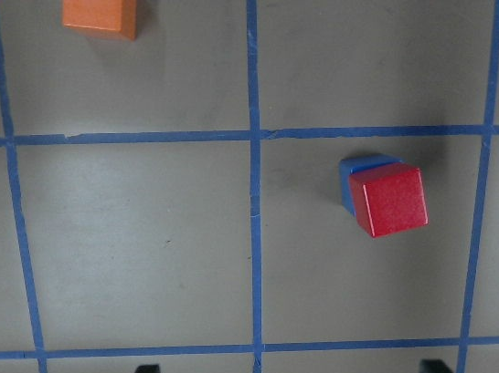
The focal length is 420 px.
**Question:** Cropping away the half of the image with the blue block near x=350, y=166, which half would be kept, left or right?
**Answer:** left

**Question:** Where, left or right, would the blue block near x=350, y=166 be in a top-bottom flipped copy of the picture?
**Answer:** right

